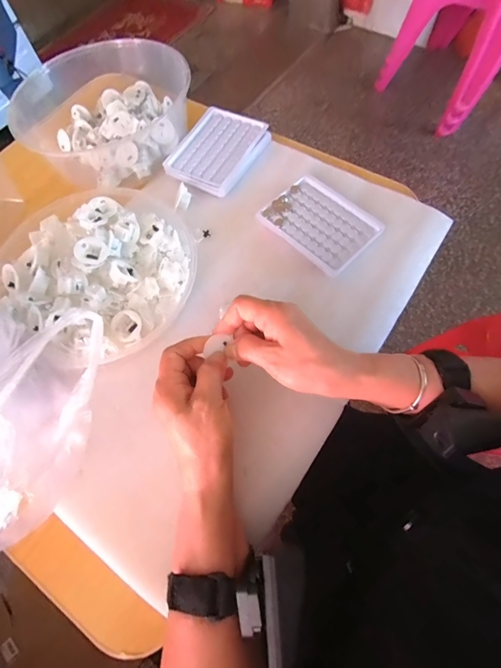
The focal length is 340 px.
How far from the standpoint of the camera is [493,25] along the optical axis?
119.5 cm

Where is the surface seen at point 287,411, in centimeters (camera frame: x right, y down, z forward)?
(3.7, 7.8, 33.9)

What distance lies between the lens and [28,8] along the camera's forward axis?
187.0 cm

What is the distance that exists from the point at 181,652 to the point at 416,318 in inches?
44.72

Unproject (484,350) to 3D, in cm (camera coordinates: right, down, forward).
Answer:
(45.0, 3.3, 65.2)

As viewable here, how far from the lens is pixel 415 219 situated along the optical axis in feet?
1.400

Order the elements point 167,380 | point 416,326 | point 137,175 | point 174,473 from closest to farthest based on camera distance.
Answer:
point 167,380
point 174,473
point 137,175
point 416,326

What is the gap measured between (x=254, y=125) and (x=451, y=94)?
1.434 metres

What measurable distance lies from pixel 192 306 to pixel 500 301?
120.0cm

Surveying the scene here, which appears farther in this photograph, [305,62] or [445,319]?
[305,62]

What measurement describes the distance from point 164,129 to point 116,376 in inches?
13.50

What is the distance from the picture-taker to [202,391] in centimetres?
27.5

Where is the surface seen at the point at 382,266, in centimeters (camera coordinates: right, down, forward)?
(15.4, -7.9, 39.5)

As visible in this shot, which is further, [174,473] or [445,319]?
[445,319]

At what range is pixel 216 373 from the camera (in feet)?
0.929

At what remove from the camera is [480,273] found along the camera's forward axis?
121.2 cm

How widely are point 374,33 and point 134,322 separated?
7.563ft

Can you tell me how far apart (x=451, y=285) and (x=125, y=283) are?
116.7 cm

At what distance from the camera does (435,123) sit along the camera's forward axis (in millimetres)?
1507

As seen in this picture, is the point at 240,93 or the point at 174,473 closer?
the point at 174,473

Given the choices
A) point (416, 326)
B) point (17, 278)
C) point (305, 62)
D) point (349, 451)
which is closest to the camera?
point (17, 278)

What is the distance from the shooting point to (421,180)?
1.214 meters

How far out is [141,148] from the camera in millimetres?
465
